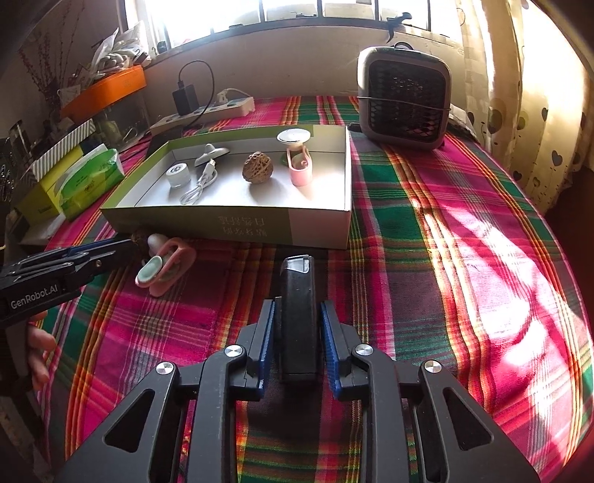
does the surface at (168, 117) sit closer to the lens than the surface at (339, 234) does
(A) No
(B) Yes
(A) No
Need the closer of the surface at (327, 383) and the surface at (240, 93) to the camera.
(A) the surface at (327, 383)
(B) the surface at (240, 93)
(A) the surface at (327, 383)
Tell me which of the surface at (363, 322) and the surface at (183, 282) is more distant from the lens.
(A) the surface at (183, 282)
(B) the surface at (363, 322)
(A) the surface at (183, 282)
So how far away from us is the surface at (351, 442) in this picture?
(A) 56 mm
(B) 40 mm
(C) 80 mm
(C) 80 mm
